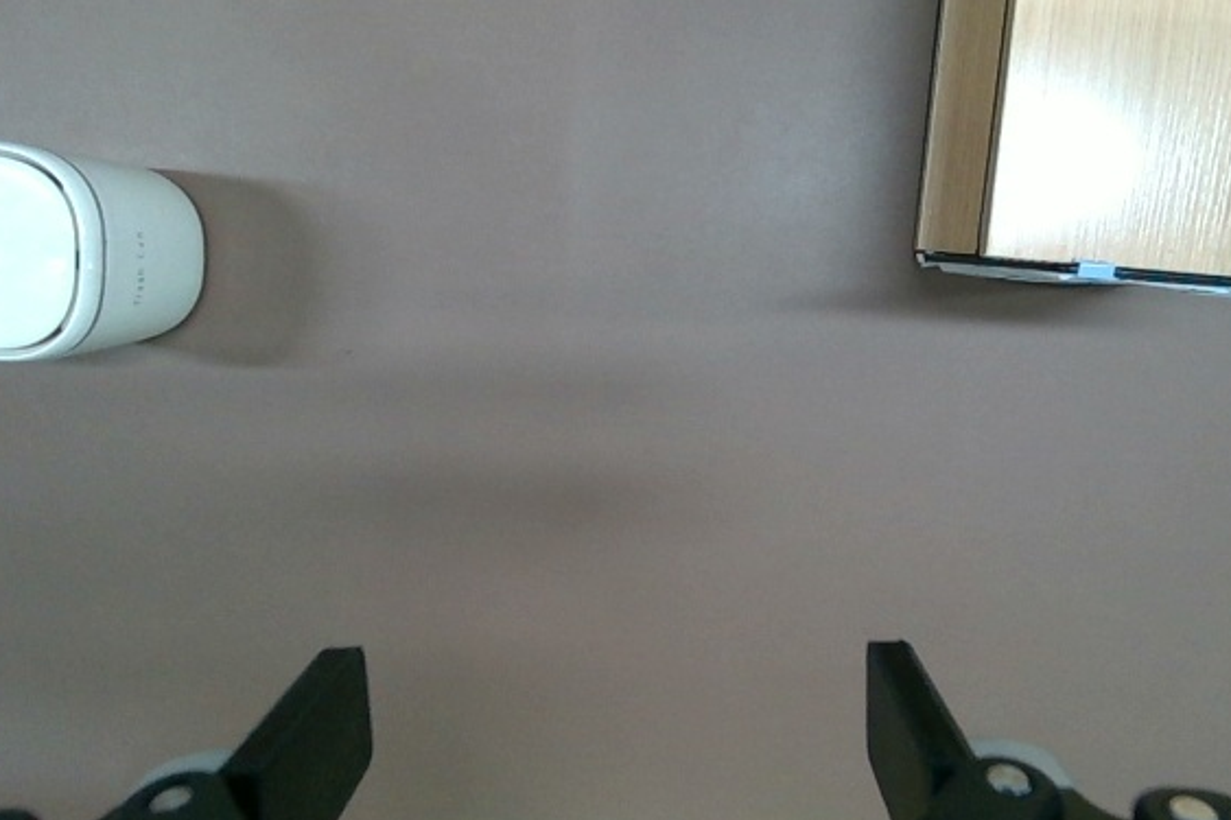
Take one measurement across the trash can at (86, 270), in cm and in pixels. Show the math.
True size ≈ 11.7 cm
Endpoints: (86, 160), (86, 350)
Size in pixels = 350 - 160 = 190 px
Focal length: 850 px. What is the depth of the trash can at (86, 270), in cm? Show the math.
Distance = focal length · true size / size in pixels = 850 · 11.7 / 190 = 52.3 cm
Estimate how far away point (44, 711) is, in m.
0.67
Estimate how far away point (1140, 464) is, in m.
0.62
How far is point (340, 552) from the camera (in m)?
0.65
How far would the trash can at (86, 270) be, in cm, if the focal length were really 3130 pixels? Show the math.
Distance = focal length · true size / size in pixels = 3130 · 11.7 / 190 = 192.7 cm
